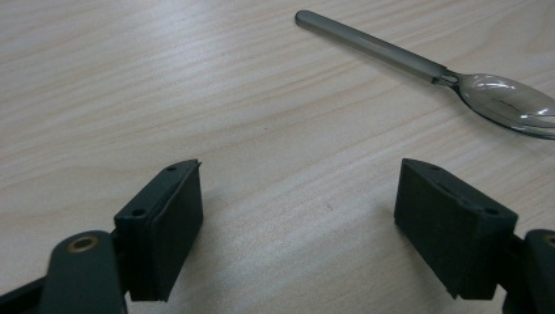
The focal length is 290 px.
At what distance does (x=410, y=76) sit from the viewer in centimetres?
14.5

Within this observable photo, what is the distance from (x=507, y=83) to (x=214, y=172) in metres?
0.141

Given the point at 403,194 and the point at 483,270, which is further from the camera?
the point at 403,194

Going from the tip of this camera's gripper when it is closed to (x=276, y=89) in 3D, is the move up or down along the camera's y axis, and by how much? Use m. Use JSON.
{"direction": "up", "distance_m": 0.040}

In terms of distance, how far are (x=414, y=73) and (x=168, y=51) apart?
12.8cm

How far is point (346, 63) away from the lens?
148 millimetres

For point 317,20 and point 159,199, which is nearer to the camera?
point 159,199

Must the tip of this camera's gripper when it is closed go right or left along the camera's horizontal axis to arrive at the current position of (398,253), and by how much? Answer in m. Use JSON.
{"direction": "right", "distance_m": 0.035}

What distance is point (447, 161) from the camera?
12.1 cm

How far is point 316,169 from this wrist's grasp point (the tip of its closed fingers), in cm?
0.9

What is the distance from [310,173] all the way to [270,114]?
3.4 cm

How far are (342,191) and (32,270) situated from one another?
0.381 feet

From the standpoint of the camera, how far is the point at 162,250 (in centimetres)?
6.7

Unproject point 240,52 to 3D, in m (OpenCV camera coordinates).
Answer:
(-0.020, -0.055, 0.150)

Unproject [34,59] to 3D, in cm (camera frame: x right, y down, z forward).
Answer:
(-12.6, -5.1, 14.6)

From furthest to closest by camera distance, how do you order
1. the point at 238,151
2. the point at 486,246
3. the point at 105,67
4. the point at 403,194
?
1. the point at 105,67
2. the point at 238,151
3. the point at 403,194
4. the point at 486,246

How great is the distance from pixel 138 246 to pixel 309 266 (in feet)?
0.196

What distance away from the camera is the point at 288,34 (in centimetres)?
15.8

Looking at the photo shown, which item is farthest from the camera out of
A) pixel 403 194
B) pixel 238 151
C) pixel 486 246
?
pixel 238 151

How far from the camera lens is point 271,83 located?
0.462 ft

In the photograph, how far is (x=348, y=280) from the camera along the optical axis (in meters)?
0.098

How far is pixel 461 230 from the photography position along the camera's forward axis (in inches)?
2.62

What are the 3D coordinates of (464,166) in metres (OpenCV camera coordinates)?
(0.079, 0.004, 0.120)

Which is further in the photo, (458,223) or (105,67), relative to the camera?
(105,67)

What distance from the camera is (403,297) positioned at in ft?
0.315

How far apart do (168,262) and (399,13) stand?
0.181m

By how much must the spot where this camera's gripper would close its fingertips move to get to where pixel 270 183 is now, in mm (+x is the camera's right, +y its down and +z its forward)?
(-13, 3, 2)
